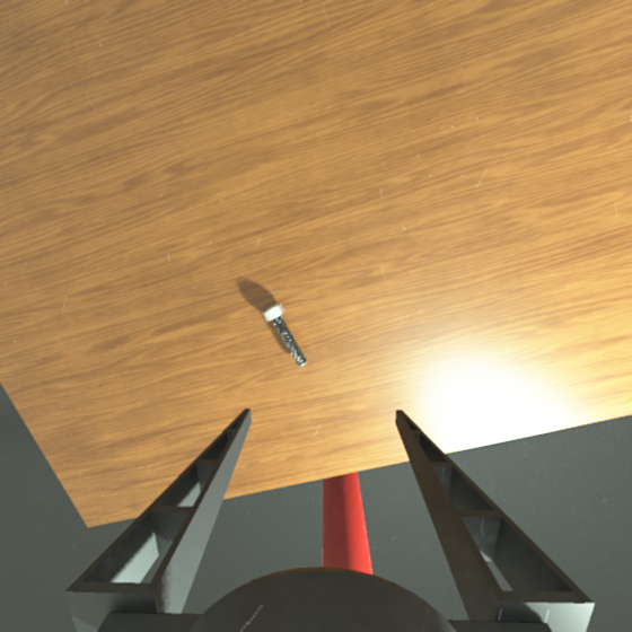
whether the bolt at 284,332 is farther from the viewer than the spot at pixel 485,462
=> No.
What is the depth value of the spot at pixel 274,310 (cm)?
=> It's about 27.9 centimeters away.
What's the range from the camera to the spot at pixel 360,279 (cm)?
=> It's about 29.0 centimeters away.
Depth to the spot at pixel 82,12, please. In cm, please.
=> About 24.1 centimeters from the camera.
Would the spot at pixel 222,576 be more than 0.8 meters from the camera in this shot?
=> Yes.
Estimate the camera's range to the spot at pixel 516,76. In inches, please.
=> Close to 9.5 inches.
